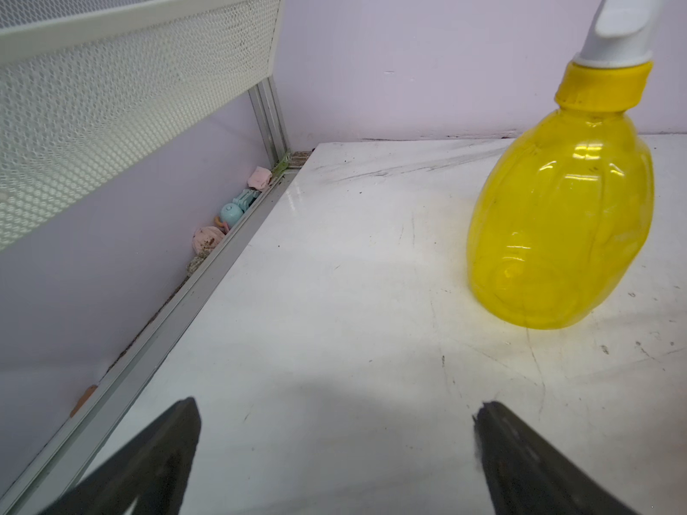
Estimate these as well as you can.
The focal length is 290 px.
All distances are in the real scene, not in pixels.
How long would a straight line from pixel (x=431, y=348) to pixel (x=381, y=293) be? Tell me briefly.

~5.8 cm

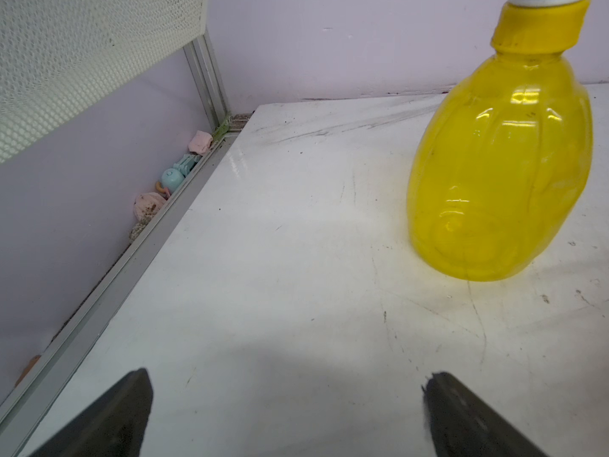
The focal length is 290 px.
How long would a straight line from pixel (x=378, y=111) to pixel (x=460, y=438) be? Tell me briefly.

~35.4 cm

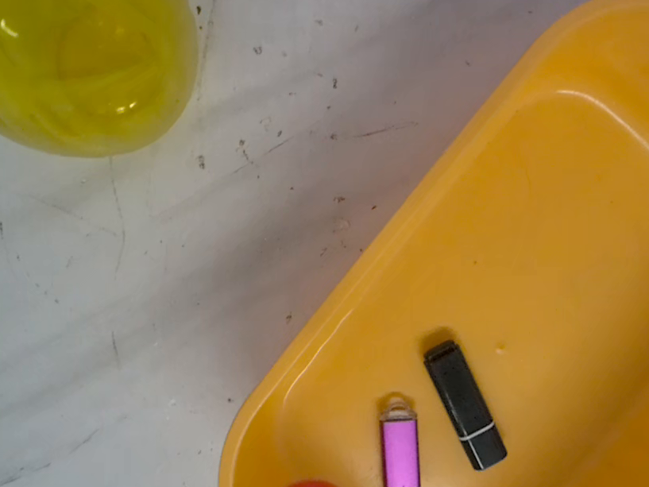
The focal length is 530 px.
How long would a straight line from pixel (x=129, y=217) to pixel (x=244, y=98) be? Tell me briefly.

~7.3 cm

